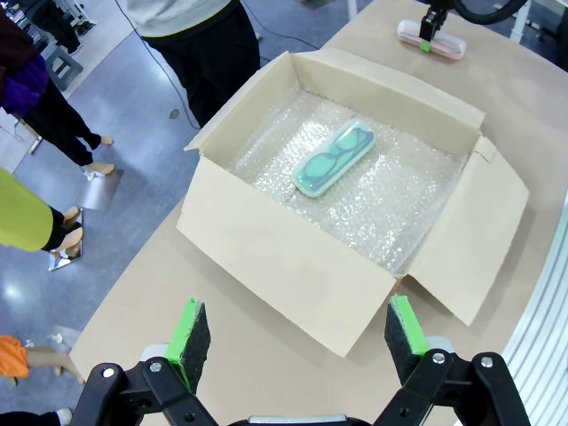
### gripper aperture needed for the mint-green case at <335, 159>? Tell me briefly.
Side to side, the width of the mint-green case at <335, 159> is about 57 millimeters.

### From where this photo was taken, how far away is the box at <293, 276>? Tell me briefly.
From the lens, the box at <293, 276> is about 414 millimeters away.

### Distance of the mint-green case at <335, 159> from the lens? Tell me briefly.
The distance from the camera to the mint-green case at <335, 159> is 517 millimeters.

